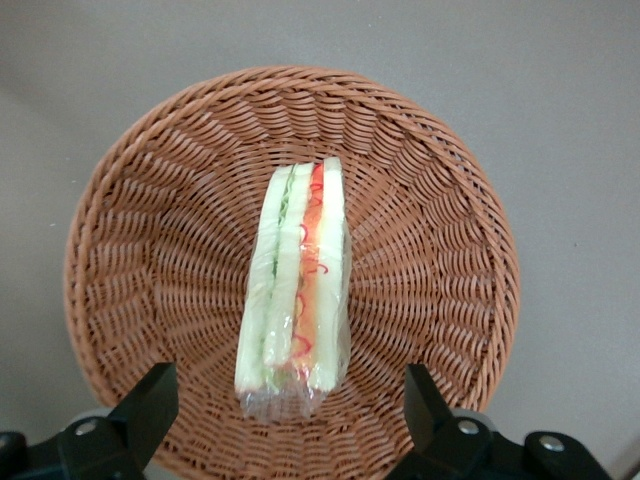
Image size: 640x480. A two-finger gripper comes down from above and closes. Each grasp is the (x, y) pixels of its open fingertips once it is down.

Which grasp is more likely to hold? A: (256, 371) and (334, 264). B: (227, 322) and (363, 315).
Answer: B

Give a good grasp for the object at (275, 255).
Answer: [[218, 309], [368, 289]]

